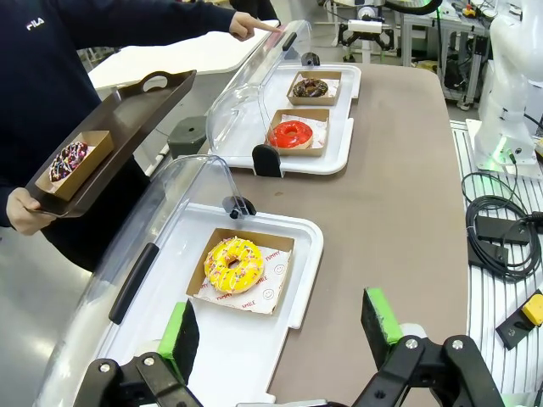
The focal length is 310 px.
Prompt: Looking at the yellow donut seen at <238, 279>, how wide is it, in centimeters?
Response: 9.2 centimeters

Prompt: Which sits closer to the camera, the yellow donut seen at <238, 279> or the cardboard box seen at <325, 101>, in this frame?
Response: the yellow donut

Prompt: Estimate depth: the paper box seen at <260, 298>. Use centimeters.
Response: 45.1 centimeters

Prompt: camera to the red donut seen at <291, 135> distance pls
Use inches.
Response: 25.3 inches

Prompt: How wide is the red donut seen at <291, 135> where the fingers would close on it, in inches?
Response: 3.4 inches

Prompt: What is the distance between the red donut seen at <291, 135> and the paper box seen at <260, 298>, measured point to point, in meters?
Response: 0.355 meters

